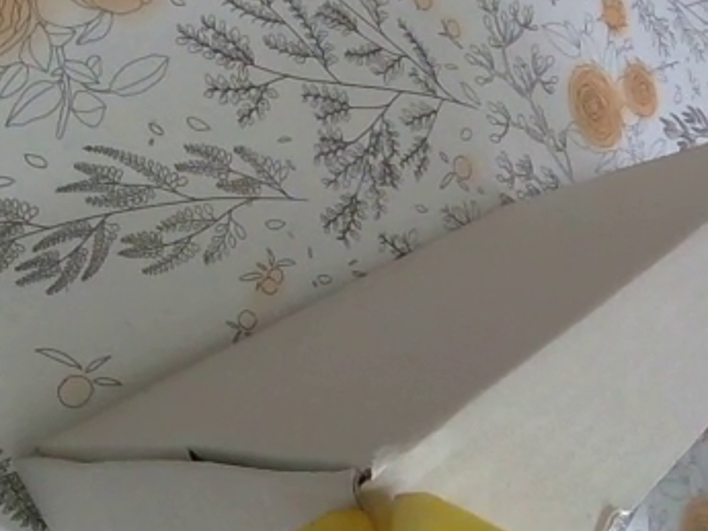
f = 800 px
Operator: Find the real distance, not the image one, between the point at [222, 138] and the box at [573, 318]. (Unit: centimetres)
Robot: 13.9 centimetres
Operator: the point at [118, 232] or the box at [573, 318] nearer to camera
Robot: the box at [573, 318]
Operator: Which object has the greater depth, the point at [222, 138] or the point at [17, 103]?
Robot: the point at [222, 138]
Operator: in the picture how much farther away the point at [195, 372] is than the point at [216, 396]
(Unit: centimetres)
Robot: 3.9 centimetres
Operator: depth of the point at [83, 138]
(Unit: centimetres)
Robot: 20.9 centimetres
Operator: If you stretched a string from the point at [195, 372] straight to the point at [17, 103], how long would it be (centimetres)?
Robot: 8.0 centimetres
Operator: Does the point at [208, 249] fall at a range of less than 10 centimetres from the camera? Answer yes or no.
Robot: no
Operator: Quick check: how far is the point at [216, 396] from the point at [118, 232] (centimetres)?
Robot: 6.9 centimetres
